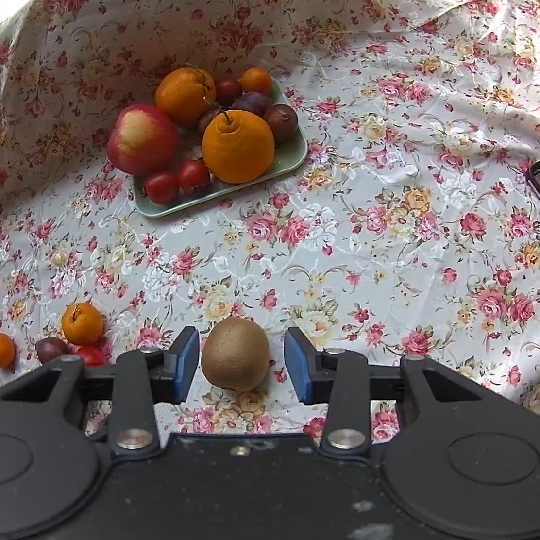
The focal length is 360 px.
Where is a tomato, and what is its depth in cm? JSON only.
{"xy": [193, 174], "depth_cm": 34.6}
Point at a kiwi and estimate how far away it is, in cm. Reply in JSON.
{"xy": [233, 360], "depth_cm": 25.9}
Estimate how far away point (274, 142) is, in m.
0.328
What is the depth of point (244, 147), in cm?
31.1
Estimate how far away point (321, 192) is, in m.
0.335
